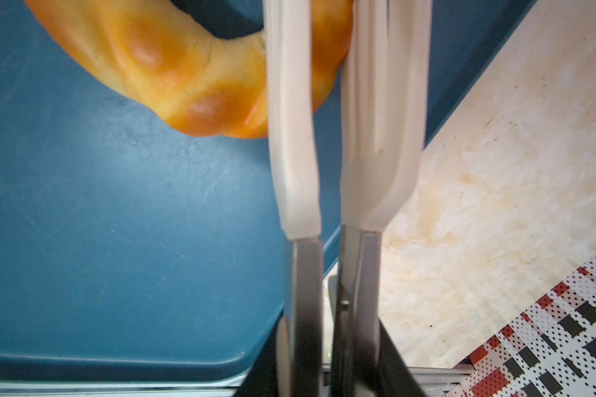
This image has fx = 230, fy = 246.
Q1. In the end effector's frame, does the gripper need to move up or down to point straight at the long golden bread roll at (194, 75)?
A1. Up

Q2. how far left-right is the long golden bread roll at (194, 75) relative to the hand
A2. 4.2 cm left

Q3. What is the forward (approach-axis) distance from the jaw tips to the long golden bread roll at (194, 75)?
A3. About 2.3 cm

